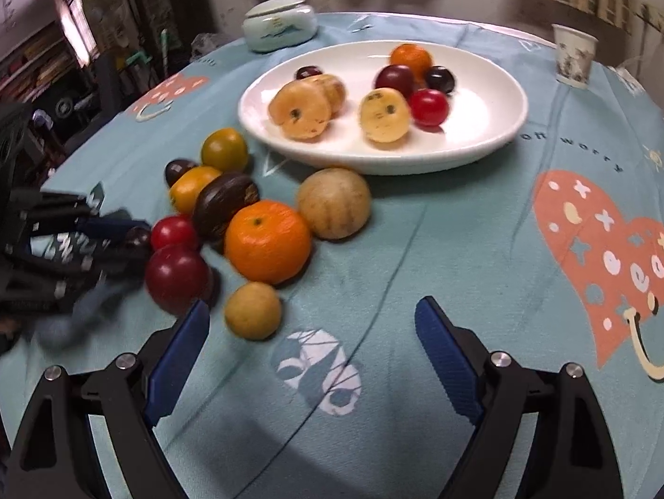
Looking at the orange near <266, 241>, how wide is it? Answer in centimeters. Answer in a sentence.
The real width of the orange near <266, 241> is roughly 4.4cm.

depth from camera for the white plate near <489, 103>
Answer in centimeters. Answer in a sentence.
From the lens, the white plate near <489, 103> is about 21.6cm away.

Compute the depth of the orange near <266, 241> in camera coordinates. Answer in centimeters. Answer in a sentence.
The orange near <266, 241> sits 13.4cm from the camera.

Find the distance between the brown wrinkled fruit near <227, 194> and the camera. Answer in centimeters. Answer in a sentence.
The brown wrinkled fruit near <227, 194> appears at a camera distance of 15.2cm.

